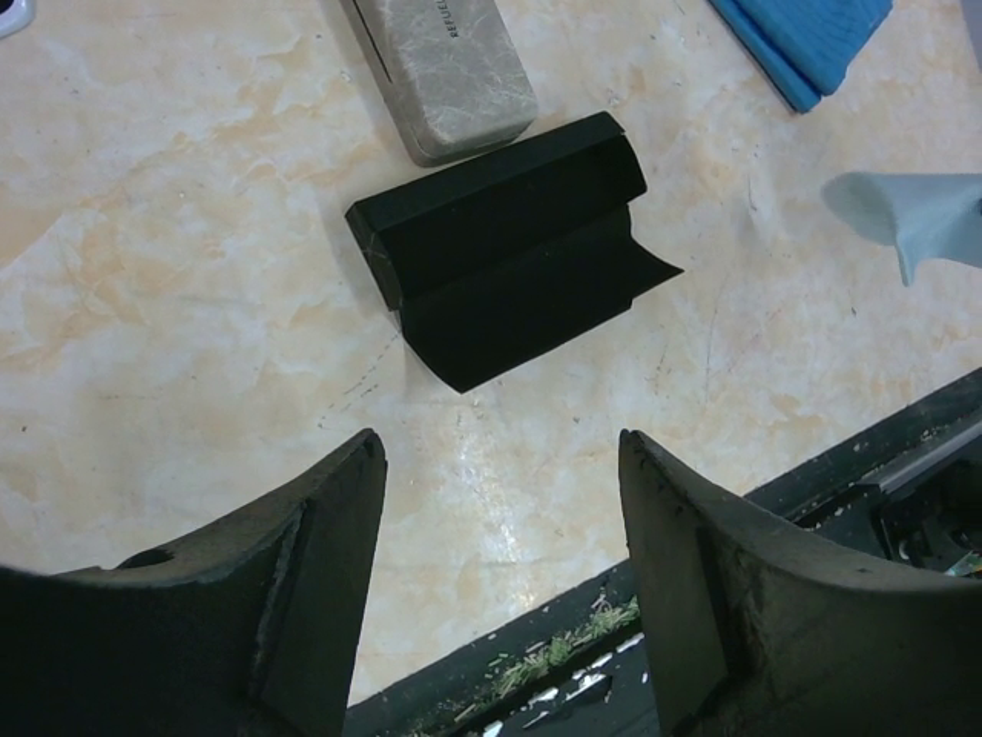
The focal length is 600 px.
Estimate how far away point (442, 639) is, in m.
0.293
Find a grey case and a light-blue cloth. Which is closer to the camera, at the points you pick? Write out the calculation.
Grey case: pixel (445, 62), depth ≈ 28.9 cm
Light-blue cloth: pixel (806, 42), depth ≈ 41.9 cm
Compare the depths: 28.9 < 41.9
Closer to the camera: grey case
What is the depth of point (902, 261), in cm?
31.0
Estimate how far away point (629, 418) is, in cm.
35.4
